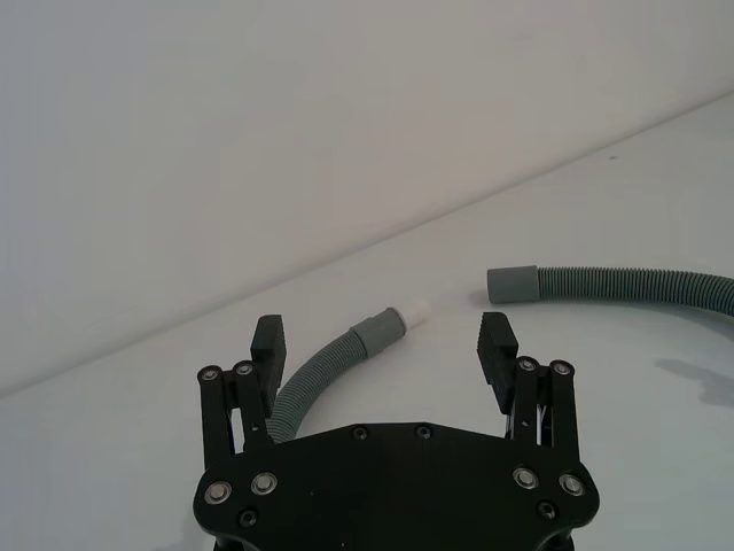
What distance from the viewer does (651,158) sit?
1.703 feet

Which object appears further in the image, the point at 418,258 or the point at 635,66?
the point at 635,66

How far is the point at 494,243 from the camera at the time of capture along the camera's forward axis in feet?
1.462

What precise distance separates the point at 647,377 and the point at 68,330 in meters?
0.425

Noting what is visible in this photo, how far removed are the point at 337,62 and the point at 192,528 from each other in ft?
1.143

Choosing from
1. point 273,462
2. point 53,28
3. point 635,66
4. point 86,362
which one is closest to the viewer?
point 273,462

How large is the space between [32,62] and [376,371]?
0.295m

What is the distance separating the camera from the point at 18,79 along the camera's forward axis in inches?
10.92

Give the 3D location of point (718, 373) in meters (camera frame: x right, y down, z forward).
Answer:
(0.215, 0.059, 0.272)

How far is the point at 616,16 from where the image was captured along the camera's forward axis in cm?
49.5

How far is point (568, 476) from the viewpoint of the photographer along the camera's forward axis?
99 millimetres

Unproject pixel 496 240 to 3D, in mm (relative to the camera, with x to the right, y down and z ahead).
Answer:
(129, -37, 449)

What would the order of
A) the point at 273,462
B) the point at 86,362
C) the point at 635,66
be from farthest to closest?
the point at 635,66 → the point at 86,362 → the point at 273,462

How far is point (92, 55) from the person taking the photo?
29.1cm

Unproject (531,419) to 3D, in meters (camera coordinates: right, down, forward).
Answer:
(0.048, 0.041, 0.129)

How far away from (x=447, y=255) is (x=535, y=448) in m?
0.344

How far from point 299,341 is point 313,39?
0.240 metres

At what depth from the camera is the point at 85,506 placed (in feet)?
0.839

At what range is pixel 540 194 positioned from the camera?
1.666 ft

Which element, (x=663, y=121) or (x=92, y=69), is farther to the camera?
(x=663, y=121)

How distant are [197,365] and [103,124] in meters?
0.186

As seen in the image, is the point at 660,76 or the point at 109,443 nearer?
the point at 109,443

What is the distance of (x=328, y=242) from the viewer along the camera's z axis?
456 millimetres
